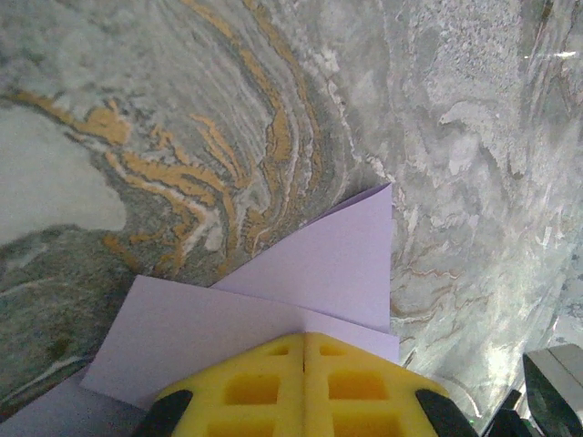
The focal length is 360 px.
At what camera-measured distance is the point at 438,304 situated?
16.1cm

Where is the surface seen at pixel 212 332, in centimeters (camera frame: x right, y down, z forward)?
(-1.7, 2.3, 7.1)

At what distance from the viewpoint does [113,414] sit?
6.3 centimetres

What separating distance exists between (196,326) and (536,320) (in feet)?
1.512

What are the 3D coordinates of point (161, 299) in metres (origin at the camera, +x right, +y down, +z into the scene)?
(-0.023, 0.014, 0.061)

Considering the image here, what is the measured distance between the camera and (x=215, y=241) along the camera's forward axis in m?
0.066

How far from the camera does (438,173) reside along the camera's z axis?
12.3cm

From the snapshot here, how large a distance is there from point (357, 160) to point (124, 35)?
58 mm

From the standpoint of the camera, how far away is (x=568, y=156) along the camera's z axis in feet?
0.906

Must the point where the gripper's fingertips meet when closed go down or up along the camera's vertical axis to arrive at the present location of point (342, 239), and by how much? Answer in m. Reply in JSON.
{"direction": "up", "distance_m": 0.030}

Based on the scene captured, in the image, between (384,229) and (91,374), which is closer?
(91,374)

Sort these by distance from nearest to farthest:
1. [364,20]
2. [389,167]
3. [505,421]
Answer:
[364,20]
[389,167]
[505,421]

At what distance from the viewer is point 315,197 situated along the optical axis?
0.269 feet

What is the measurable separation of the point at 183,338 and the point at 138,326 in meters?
0.010

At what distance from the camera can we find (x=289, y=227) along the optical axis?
79 millimetres

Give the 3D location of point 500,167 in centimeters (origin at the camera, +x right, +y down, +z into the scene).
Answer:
(9.7, -2.4, 16.9)

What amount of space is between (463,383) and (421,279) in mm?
150

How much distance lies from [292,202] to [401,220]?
0.165 feet

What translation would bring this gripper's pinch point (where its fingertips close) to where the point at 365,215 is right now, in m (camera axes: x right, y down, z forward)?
(0.017, -0.036, 0.004)

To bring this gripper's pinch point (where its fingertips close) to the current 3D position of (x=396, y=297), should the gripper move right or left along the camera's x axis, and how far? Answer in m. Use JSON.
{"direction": "right", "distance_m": 0.035}

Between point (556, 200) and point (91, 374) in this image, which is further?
point (556, 200)

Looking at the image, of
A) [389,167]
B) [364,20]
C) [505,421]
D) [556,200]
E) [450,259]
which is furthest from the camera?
[556,200]

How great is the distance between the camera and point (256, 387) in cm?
7.1

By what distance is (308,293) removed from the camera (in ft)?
0.293

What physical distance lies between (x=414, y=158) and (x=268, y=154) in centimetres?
5.7

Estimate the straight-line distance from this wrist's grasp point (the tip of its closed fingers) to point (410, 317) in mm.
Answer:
66

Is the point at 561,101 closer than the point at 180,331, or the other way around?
the point at 180,331
